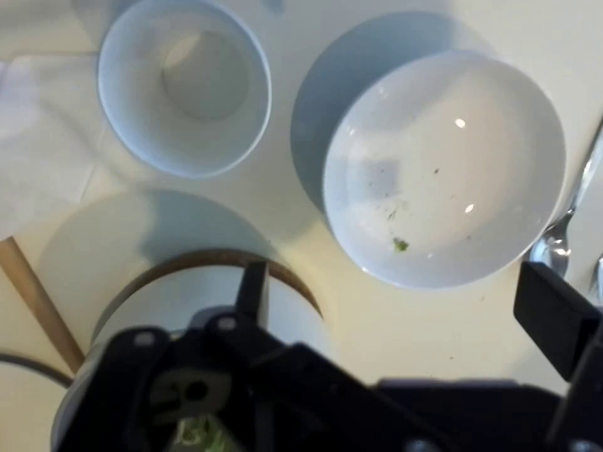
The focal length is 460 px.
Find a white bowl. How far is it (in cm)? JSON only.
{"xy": [447, 156], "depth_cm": 37.2}
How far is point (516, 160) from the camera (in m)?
0.37
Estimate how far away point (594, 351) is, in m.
0.10
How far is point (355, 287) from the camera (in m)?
0.41
